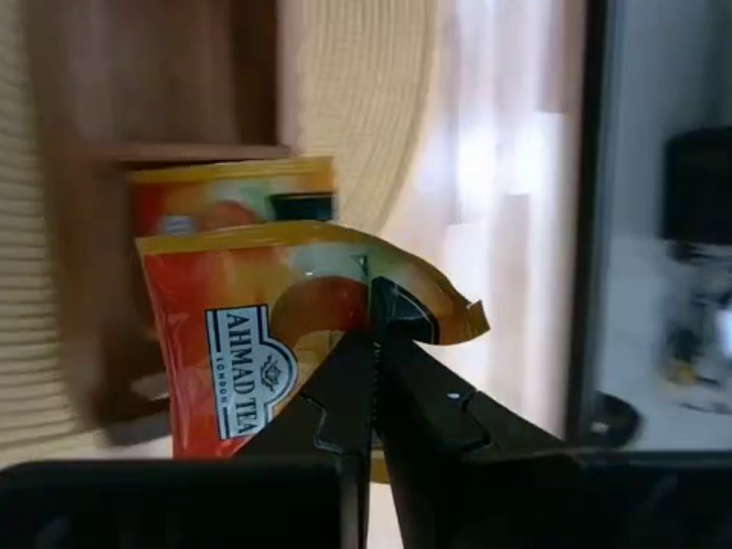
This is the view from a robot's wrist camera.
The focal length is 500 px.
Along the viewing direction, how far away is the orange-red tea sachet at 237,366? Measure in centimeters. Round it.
Roughly 11 centimeters

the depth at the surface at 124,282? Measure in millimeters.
Roughly 183 millimeters

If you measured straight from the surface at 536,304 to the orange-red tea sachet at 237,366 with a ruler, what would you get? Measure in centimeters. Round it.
Roughly 30 centimeters

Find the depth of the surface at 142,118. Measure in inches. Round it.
Roughly 7 inches

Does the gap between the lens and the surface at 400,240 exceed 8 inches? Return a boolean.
True

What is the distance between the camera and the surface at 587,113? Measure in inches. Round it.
Roughly 14 inches

